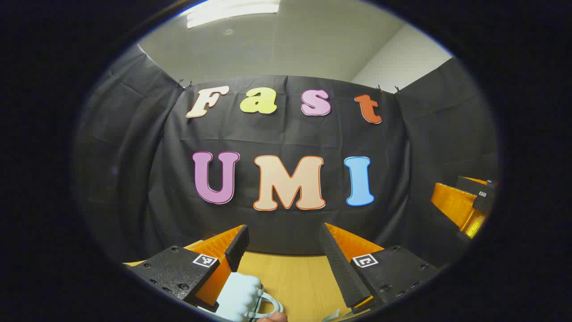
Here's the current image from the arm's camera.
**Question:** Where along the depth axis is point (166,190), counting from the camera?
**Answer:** 0.625 m

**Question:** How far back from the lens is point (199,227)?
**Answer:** 0.615 m

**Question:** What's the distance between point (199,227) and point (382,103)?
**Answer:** 1.422 m

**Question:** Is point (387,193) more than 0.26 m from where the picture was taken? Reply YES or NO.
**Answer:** YES

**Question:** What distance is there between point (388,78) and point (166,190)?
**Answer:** 2.593 m

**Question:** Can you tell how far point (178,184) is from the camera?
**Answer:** 0.636 m

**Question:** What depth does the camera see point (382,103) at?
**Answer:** 0.718 m

